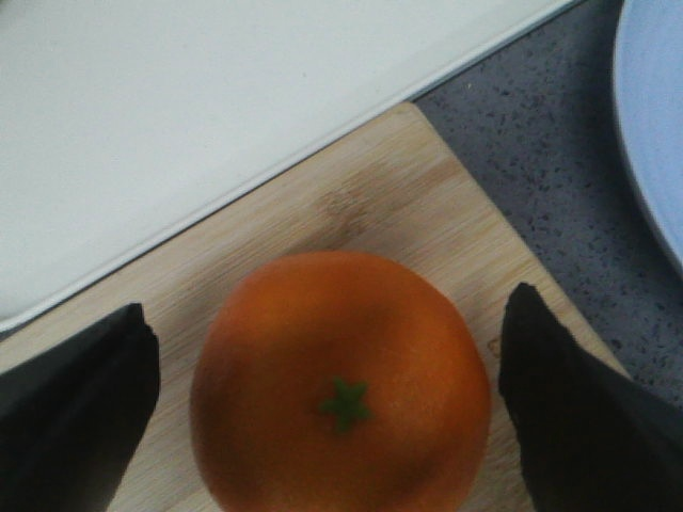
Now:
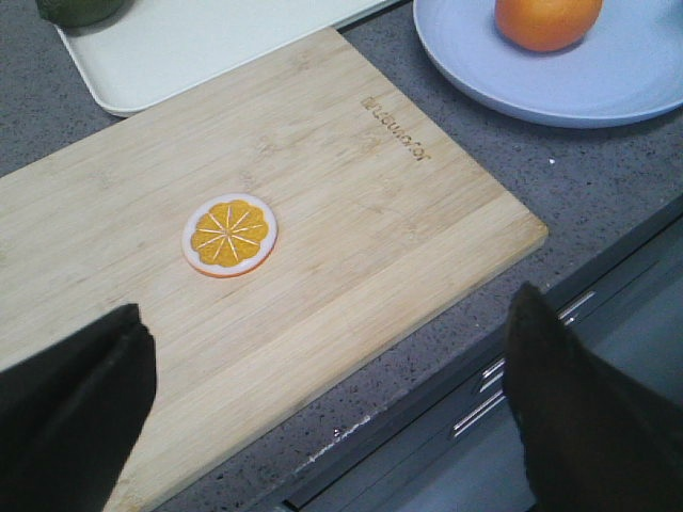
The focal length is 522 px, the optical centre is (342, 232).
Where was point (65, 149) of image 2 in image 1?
out of view
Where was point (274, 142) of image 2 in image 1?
hidden
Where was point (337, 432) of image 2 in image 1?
out of view
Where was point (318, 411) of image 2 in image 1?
out of view
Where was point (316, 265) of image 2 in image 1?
out of view
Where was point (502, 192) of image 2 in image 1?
out of view
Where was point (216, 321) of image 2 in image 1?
out of view
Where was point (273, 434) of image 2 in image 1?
out of view
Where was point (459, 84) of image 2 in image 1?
out of view
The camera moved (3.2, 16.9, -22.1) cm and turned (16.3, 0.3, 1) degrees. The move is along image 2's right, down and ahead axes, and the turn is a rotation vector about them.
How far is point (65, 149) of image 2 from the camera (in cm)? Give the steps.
Match in image 1: out of view, so can't triangulate
Depth by eye ≈ 36.3 cm
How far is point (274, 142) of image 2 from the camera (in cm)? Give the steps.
Match in image 1: hidden, so can't triangulate
Depth by eye ≈ 36.0 cm
